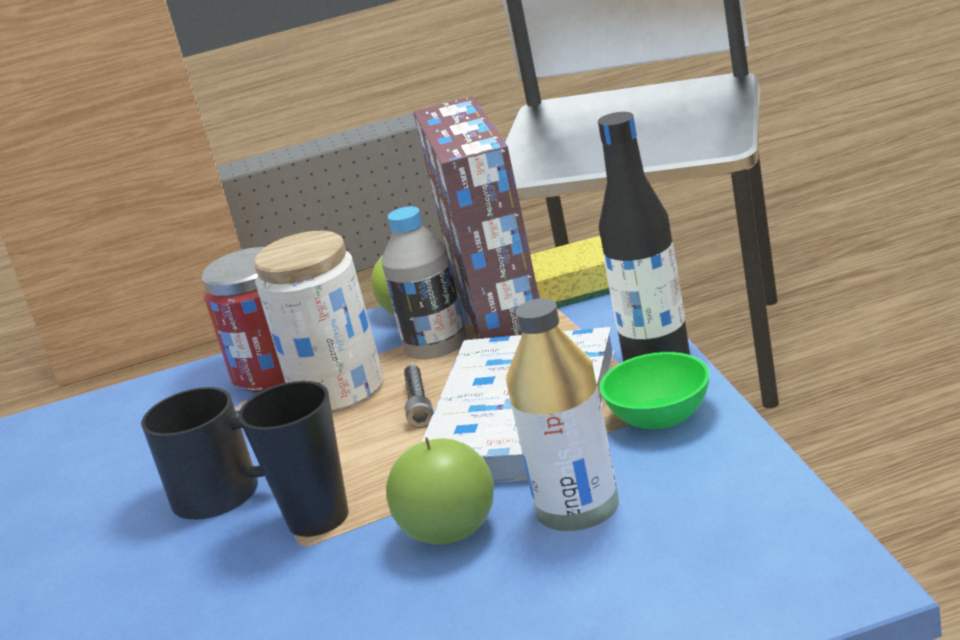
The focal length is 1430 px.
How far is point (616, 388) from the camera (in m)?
1.200
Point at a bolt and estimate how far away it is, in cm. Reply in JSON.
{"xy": [416, 399], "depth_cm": 124.8}
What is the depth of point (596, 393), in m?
1.043
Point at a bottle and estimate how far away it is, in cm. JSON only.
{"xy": [421, 288], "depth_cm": 133.4}
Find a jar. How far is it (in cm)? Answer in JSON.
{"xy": [318, 316], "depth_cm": 126.3}
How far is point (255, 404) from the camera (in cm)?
113.0
